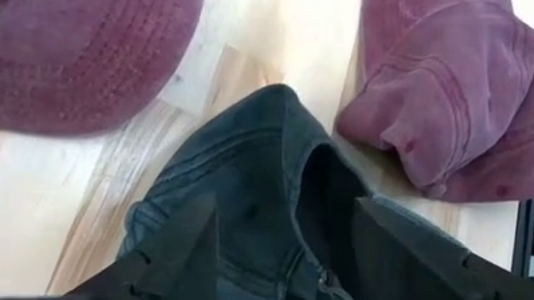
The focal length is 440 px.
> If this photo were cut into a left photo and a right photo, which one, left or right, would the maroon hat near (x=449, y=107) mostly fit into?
right
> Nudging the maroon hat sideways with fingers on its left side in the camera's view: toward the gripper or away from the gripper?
away from the gripper
